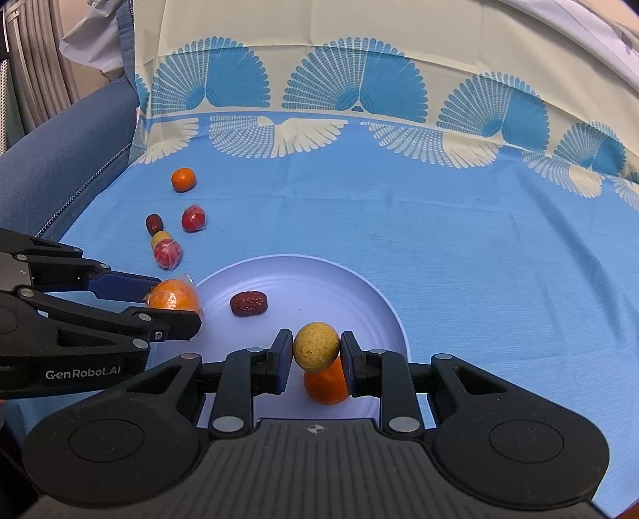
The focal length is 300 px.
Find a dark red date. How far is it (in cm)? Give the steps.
Position in the image: (245, 303)
Edge pixels: (230, 306), (267, 301)
Apparent span = sqrt((267 - 230)^2 + (306 - 301)^2) = 37 px
Real span: about 3.3 cm
Depth = focal length * real span / apparent span = 300 * 3.3 / 37 = 26.8 cm
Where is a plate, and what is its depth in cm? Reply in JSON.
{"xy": [304, 289], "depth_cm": 27.7}
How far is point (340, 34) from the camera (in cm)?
42.7
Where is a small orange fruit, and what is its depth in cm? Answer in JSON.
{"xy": [183, 181], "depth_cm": 40.0}
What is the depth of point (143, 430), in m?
0.049
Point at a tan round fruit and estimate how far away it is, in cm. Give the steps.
Position in the image: (316, 345)
Edge pixels: (298, 364), (333, 329)
Apparent span = sqrt((333 - 298)^2 + (364 - 329)^2) = 49 px
Real span: about 2.3 cm
Depth = focal length * real span / apparent span = 300 * 2.3 / 49 = 14.1 cm
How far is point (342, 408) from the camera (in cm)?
20.1
